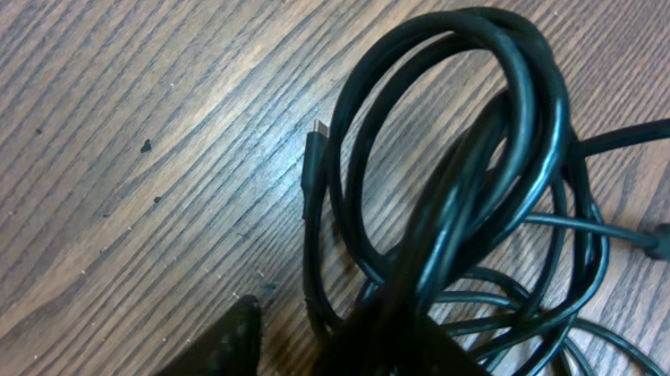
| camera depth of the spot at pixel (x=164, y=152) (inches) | 6.0 |
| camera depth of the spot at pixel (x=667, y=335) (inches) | 5.8 |
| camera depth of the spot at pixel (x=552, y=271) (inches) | 5.7 |
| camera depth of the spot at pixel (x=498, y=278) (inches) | 5.7 |
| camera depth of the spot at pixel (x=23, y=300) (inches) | 5.6 |
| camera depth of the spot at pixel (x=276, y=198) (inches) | 5.9 |
